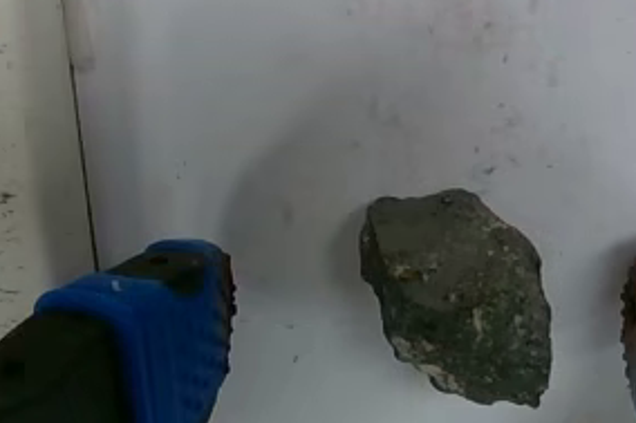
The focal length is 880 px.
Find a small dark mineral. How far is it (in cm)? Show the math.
Position in the image: (453, 276)
Opposite edges: (382, 307), (542, 294)
Span in the image = sqrt((542 - 382)^2 + (307 - 294)^2) = 161 px
Physical span ≈ 1.9 cm
Distance from the camera = focal length * physical span / span in the image = 880 * 1.9 / 161 = 10.4 cm
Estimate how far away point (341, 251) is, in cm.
11.5
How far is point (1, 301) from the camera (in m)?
0.11
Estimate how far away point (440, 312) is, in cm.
10.2
